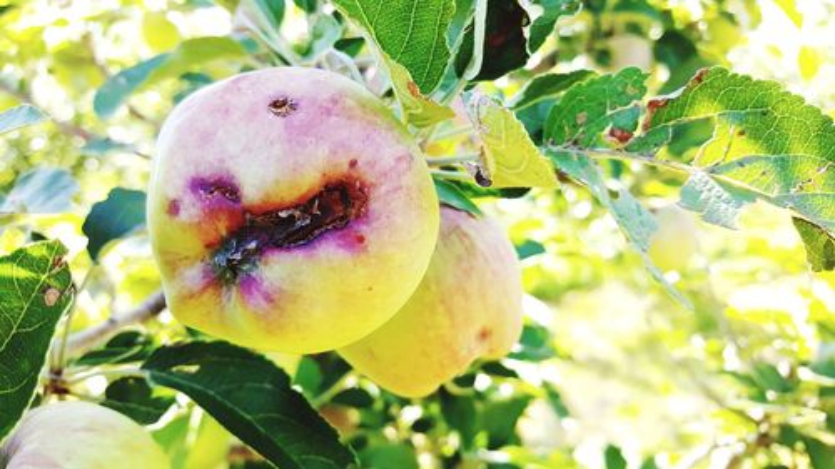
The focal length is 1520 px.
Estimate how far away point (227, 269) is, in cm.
35.1
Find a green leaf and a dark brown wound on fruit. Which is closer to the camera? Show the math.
Green leaf: at (620, 212), depth: about 38.7 cm
Dark brown wound on fruit: at (289, 226), depth: about 34.4 cm
Comparison: 34.4 < 38.7
Closer to the camera: dark brown wound on fruit
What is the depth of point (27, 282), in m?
0.359
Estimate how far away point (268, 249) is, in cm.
34.5
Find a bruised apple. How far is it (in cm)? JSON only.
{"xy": [289, 211], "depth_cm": 34.1}
